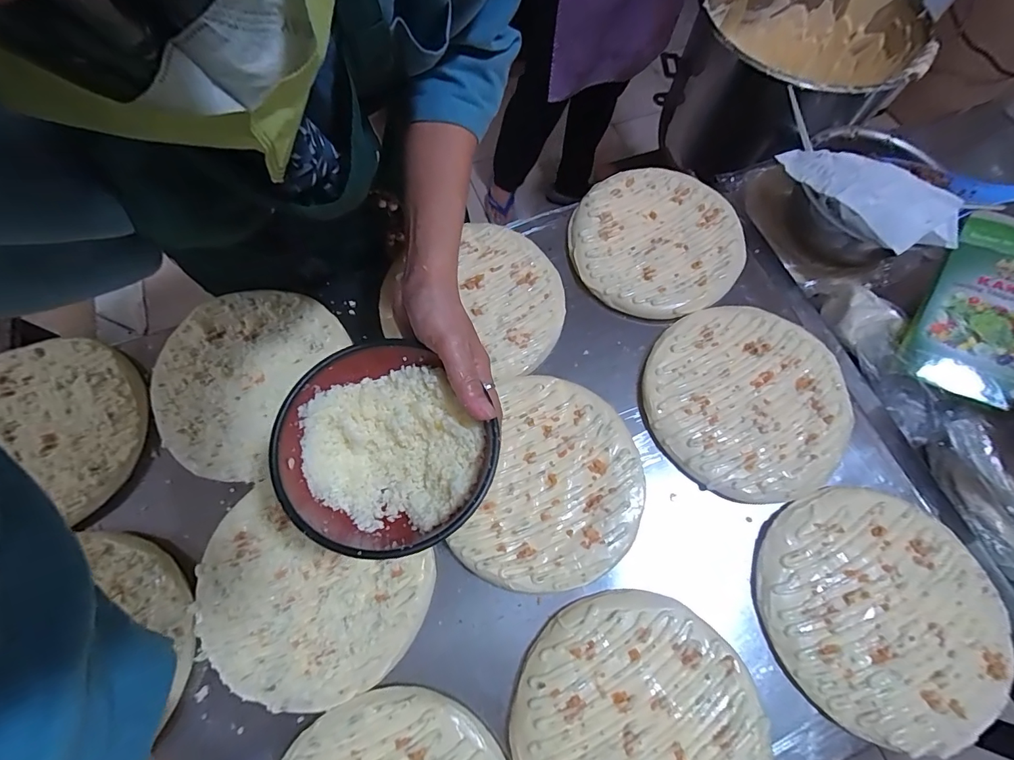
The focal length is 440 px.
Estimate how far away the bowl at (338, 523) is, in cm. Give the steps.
Endpoints: (268, 450), (499, 448)
Actual span ≈ 16.3 cm
Span in pixels = √((499 − 268)² + (450 − 448)²) = 231 px
Distance from the camera = focal length × actual span ÷ span in pixels = 440 × 16.3 ÷ 231 = 31.0 cm
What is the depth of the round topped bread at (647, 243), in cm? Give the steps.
Endpoints: (567, 243), (746, 244)
Actual span ≈ 21.5 cm
Span in pixels = √((746 − 567)² + (244 − 243)²) = 179 px
Distance from the camera = focal length × actual span ÷ span in pixels = 440 × 21.5 ÷ 179 = 52.8 cm
